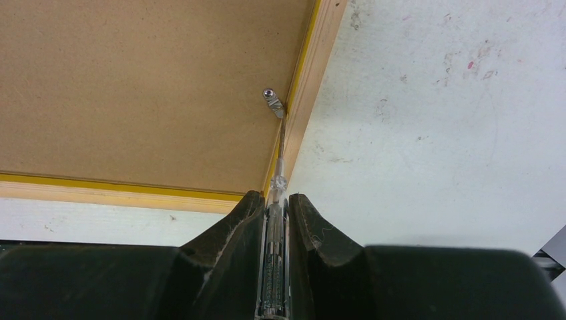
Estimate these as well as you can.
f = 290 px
Which of these is closer to the viewer: the point at (259,24) or the point at (328,131)? Answer: The point at (259,24).
Do you think the point at (190,209) or the point at (275,285) is closer to the camera? Answer: The point at (275,285).
Estimate the distance between the camera and the point at (496,39). (in millimeters) Write numbers in words. Answer: Two hundred seven millimetres.
How far does the point at (496,39) sit from the point at (354,152)? (in millimeters) Write numbers in words. Answer: One hundred thirty millimetres.
Would you say the point at (24,134) or the point at (354,152) is farther from the camera? Answer: The point at (354,152).
Please estimate how far the point at (24,134) lies from the point at (190,209). (in millimeters) Write numbers in words. Answer: One hundred twenty millimetres.
Now find how far the point at (275,285) is from the point at (259,24). (in millimeters) Write numbers in words. Answer: One hundred forty-three millimetres.
